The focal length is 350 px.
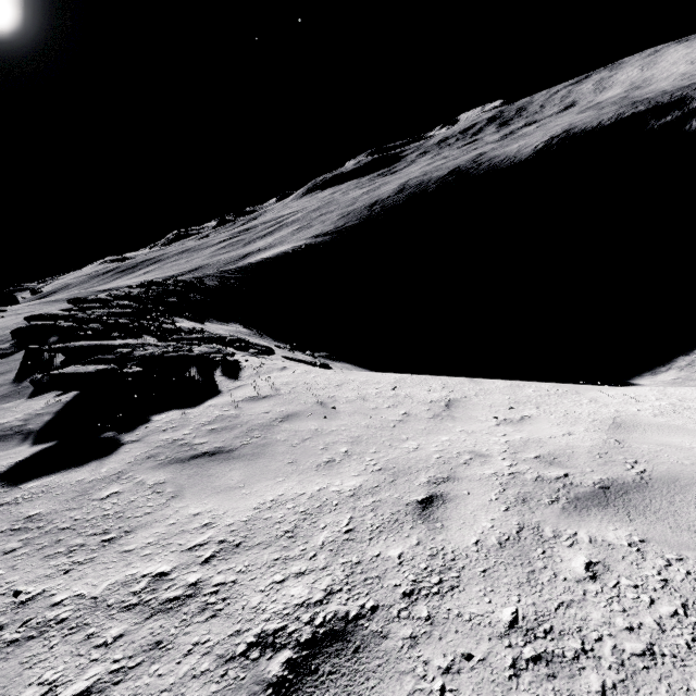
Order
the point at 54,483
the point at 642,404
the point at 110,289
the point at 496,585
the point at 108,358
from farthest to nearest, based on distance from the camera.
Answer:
the point at 110,289 → the point at 108,358 → the point at 642,404 → the point at 54,483 → the point at 496,585

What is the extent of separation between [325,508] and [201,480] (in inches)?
63.4

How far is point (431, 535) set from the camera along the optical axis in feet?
7.88

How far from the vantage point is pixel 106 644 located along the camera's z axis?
1.80m

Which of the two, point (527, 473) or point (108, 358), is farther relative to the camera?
point (108, 358)

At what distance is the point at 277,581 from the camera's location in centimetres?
212

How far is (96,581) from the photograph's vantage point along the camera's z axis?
233 cm

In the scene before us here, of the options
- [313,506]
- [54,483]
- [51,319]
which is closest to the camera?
[313,506]

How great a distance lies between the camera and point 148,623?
191 cm

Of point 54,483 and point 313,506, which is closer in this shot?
point 313,506

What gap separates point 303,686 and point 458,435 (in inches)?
133

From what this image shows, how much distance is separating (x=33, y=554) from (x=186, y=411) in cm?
317

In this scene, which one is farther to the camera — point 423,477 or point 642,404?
point 642,404

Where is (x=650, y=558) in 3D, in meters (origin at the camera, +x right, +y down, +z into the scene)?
(1.70, 1.18, 1.95)

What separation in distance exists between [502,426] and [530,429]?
0.33m

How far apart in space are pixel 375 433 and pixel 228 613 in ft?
9.77

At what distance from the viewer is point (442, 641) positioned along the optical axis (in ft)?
5.24

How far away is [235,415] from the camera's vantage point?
5.48m

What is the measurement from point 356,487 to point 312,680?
181cm

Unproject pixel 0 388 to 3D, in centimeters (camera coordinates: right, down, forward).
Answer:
(-910, 107, 912)

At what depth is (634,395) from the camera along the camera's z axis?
538 cm

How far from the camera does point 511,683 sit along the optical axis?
1377 millimetres

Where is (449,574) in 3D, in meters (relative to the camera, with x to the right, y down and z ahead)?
(0.59, 1.31, 2.01)
